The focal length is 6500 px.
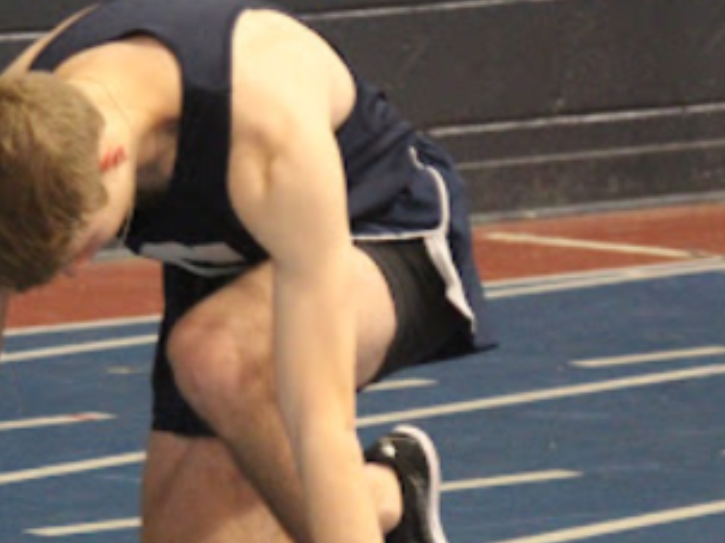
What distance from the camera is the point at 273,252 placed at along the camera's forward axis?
8.65m

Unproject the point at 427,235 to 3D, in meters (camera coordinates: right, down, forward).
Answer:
(0.10, -0.06, 10.00)

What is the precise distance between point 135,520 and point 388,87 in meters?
8.97

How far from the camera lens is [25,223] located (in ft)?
25.8

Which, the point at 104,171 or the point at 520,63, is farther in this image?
the point at 520,63

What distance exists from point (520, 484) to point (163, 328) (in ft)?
10.2

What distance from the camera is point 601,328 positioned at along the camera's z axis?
56.1 ft

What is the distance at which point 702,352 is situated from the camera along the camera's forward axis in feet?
53.4

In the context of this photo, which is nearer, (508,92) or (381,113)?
(381,113)

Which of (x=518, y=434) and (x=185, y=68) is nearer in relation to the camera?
(x=185, y=68)

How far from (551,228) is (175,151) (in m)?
12.8

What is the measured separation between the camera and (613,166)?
22646 millimetres

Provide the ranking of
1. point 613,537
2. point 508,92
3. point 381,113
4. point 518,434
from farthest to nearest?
point 508,92, point 518,434, point 613,537, point 381,113

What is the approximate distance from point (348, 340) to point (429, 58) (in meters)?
13.1

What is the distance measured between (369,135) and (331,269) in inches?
46.7

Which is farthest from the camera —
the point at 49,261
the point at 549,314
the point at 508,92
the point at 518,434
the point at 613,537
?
the point at 508,92

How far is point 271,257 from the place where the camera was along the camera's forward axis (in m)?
8.85

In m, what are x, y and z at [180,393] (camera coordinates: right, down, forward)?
(-0.27, 0.18, 9.79)

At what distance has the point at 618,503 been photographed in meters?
12.7

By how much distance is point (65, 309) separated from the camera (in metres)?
18.2

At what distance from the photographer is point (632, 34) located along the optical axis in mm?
22607

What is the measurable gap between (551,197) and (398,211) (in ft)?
40.6

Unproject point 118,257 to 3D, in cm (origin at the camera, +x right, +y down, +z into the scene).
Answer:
(-76, -4, 2015)
